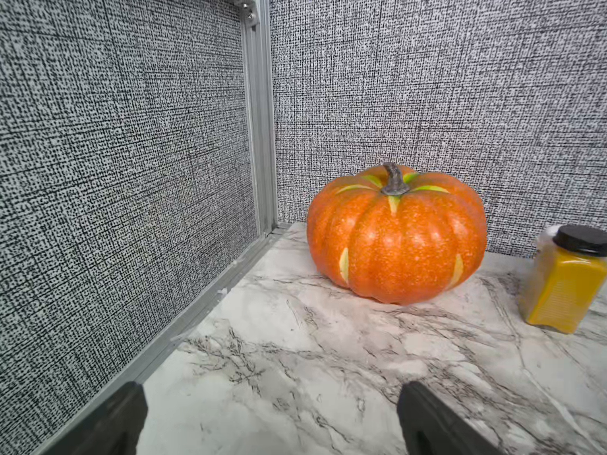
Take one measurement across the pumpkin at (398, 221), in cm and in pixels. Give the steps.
Actual size ≈ 18.5 cm
Edges: (381, 302), (410, 168)
Size in the image = √((410 - 381)² + (302 - 168)²) = 137 px
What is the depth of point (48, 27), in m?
0.222
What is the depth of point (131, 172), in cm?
31.3
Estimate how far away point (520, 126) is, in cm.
38.7
